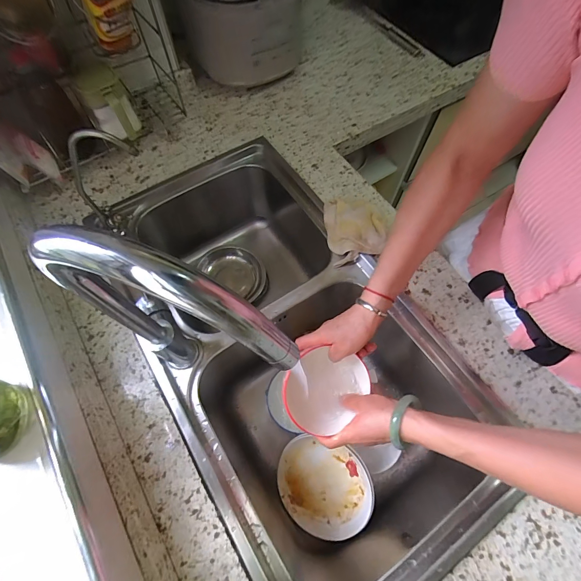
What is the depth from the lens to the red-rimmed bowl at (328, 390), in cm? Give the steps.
Opposite edges: (326, 346), (326, 436)
True span parallel to the image plane ≈ 13.2 cm
Span in the image = 436 − 346 = 90 px
Focal length ≈ 320 px
Distance = focal length × true span ÷ span in the image = 320 × 13.2 ÷ 90 = 46.9 cm
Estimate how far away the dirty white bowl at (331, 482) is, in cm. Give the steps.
Opposite edges: (314, 437), (315, 537)
True span parallel to the image plane ≈ 17.6 cm
Span in the image = √((315 − 314)² + (537 − 437)²) = 100 px
Distance = focal length × true span ÷ span in the image = 320 × 17.6 ÷ 100 = 56.3 cm
